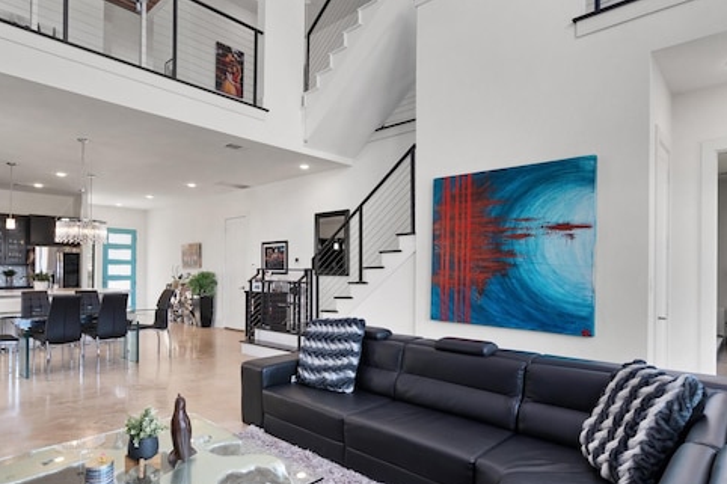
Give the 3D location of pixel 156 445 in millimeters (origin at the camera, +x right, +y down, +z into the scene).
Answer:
(-969, 951, 1963)

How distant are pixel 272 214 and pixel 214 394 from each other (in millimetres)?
4763

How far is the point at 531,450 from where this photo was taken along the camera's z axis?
7.67 ft

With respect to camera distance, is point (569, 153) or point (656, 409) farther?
point (569, 153)

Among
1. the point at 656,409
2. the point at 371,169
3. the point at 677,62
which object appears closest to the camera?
the point at 656,409

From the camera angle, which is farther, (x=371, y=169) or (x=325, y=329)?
(x=371, y=169)

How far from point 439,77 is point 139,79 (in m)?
3.11

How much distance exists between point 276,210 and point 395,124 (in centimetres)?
300

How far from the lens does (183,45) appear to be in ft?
24.7

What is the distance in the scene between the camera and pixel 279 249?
27.8ft

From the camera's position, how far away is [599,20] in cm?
406

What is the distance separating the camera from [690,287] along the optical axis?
14.5 feet

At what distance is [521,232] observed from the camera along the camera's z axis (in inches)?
167

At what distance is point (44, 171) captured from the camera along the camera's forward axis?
7.20 m

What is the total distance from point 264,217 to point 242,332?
92.4 inches

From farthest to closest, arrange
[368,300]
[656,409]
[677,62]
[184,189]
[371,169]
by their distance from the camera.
[184,189] > [371,169] > [368,300] > [677,62] > [656,409]

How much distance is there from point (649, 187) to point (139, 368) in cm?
569

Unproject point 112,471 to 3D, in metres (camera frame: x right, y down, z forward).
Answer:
(-1.06, 0.96, 1.74)

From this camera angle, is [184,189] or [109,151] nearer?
[109,151]

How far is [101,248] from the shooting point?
35.2 ft

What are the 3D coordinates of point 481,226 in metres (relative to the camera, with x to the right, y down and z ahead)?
(1.12, -0.13, 4.49)

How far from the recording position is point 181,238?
10645mm

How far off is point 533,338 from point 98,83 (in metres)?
4.70
